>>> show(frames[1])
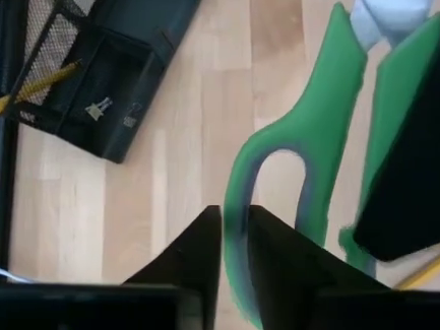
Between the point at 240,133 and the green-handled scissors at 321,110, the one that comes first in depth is the green-handled scissors at 321,110.
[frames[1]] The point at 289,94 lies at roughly 29.3 centimetres from the camera.
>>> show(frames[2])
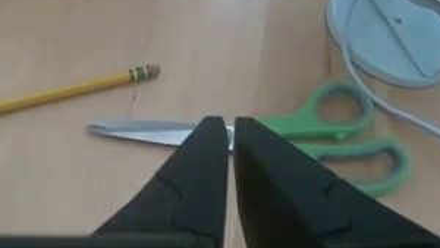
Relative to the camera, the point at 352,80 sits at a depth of 33.9 centimetres.
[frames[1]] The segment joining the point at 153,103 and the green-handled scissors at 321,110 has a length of 24.3 centimetres.
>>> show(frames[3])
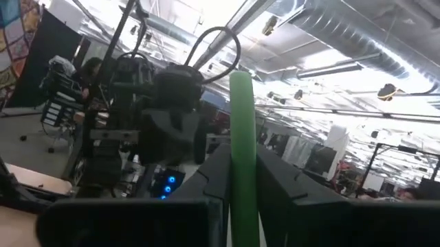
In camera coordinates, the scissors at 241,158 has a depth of 8.7 centimetres.
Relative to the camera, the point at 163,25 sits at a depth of 417.2 centimetres.
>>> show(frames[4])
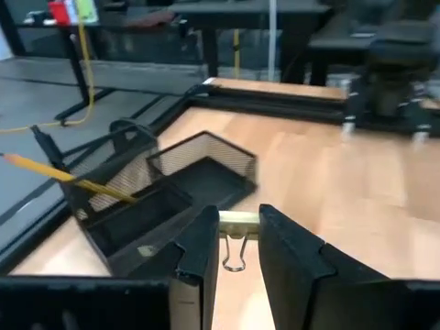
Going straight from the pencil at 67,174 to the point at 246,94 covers 43.2 centimetres.
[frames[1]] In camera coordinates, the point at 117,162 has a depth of 30.1 centimetres.
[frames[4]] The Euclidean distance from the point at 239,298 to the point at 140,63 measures 379.8 centimetres.
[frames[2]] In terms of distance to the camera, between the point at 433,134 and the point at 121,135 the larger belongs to the point at 433,134.
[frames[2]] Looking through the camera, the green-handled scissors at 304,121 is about 30.6 centimetres away.
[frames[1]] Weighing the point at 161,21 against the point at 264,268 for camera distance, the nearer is the point at 264,268.
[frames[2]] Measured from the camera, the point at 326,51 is 35.0 centimetres away.
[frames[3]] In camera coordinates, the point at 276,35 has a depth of 368.1 centimetres.
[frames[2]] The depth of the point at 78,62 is 28.8 centimetres.
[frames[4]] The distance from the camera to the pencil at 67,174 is 26.2 centimetres.
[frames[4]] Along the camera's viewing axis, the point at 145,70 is 350.3 centimetres out.
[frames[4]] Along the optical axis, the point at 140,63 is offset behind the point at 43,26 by 161.0 centimetres.
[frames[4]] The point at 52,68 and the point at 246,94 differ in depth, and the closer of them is the point at 246,94.
